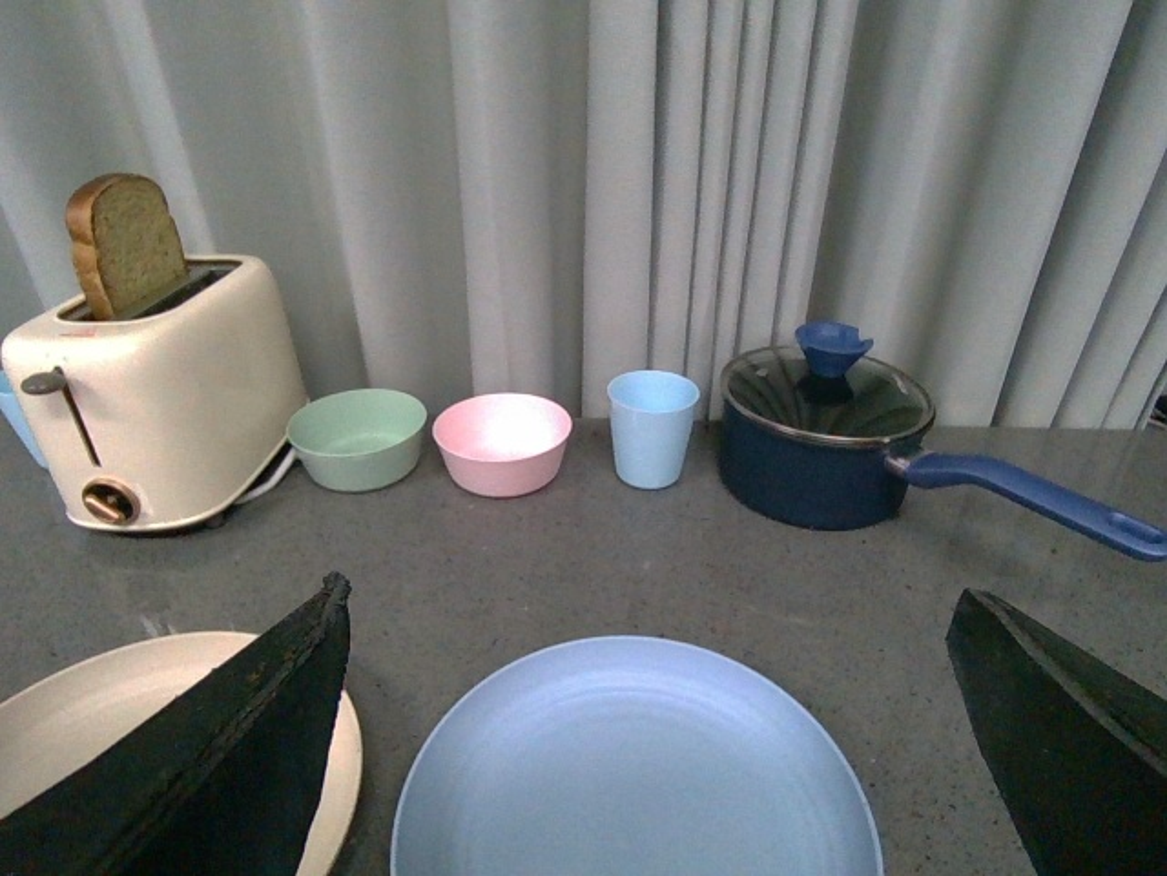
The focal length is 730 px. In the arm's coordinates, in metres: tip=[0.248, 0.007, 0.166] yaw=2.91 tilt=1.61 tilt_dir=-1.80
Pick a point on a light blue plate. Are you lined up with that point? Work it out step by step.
Light blue plate: pixel (639, 769)
Where the gripper would land, going straight down: below the picture
Gap right in the picture ≈ 0.013 m
Gap up in the picture ≈ 0.179 m
Picture right, in the arm's axes = (cos(yaw), sin(yaw)) = (cos(2.91), sin(2.91)) = (-0.973, 0.230)
Picture up, in the arm's axes = (-sin(yaw), cos(yaw)) = (-0.230, -0.973)
Move = gap right × picture right + gap up × picture up = 0.013 × (-0.973, 0.230) + 0.179 × (-0.230, -0.973) = (-0.054, -0.171) m
Goal = tip + move = (0.248, 0.007) + (-0.054, -0.171) = (0.194, -0.164) m
Length of the move = √((-0.054)² + (-0.171)²) = 0.179 m
Lined up (within 0.02 m)? 0.179 ≥ 0.02, so no
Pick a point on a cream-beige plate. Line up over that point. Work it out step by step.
Cream-beige plate: pixel (110, 714)
Where the gripper would land, going straight down: below the picture
Gap right in the picture ≈ -0.274 m
Gap up in the picture ≈ 0.200 m
Picture right, in the arm's axes = (cos(yaw), sin(yaw)) = (cos(2.91), sin(2.91)) = (-0.973, 0.230)
Picture up, in the arm's axes = (-sin(yaw), cos(yaw)) = (-0.230, -0.973)
Move = gap right × picture right + gap up × picture up = -0.274 × (-0.973, 0.230) + 0.200 × (-0.230, -0.973) = (0.221, -0.258) m
Goal = tip + move = (0.248, 0.007) + (0.221, -0.258) = (0.469, -0.251) m
Length of the move = √(0.221² + (-0.258)²) = 0.340 m
Lined up before moving (within 0.02 m)? 0.340 ≥ 0.02, so no
